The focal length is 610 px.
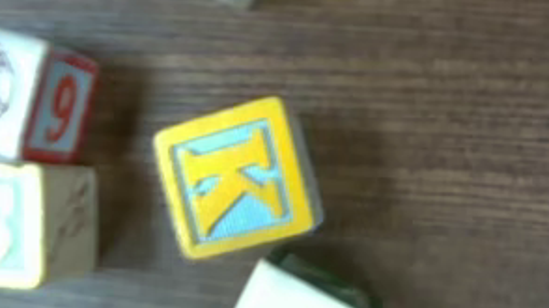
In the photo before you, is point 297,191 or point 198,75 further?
point 198,75

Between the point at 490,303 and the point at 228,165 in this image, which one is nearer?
the point at 228,165

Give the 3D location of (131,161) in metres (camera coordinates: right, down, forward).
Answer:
(-0.040, 0.002, 0.167)

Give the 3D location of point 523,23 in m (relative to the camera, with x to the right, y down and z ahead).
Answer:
(0.061, -0.032, 0.157)

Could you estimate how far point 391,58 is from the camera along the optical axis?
0.16 meters

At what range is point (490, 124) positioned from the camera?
15.6cm

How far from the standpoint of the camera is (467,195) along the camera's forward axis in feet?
0.51

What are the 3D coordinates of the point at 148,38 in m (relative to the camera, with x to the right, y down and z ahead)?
(-0.035, -0.031, 0.167)

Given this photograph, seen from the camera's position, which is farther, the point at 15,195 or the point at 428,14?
the point at 428,14

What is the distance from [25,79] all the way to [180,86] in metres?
0.04

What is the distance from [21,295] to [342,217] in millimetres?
97

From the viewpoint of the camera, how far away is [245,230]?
13.0 cm

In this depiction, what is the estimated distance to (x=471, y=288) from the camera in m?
0.15

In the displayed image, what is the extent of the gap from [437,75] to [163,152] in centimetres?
7.3

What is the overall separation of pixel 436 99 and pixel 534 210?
0.04 m

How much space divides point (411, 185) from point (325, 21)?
0.05 m

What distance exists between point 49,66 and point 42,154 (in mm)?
22

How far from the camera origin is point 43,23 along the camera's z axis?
172mm

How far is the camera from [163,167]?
0.13m

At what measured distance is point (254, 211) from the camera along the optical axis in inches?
5.10

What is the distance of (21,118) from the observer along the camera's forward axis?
138 mm
